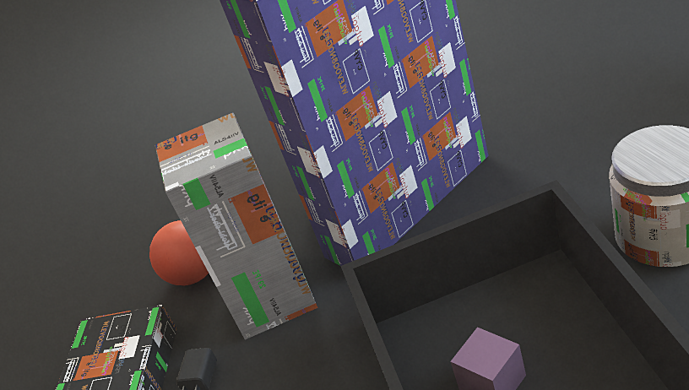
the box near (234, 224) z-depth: 68.8 cm.
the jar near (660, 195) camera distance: 64.0 cm.
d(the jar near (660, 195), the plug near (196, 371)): 41.8 cm.
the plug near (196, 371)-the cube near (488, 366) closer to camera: The cube.
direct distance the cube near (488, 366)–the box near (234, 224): 23.9 cm.
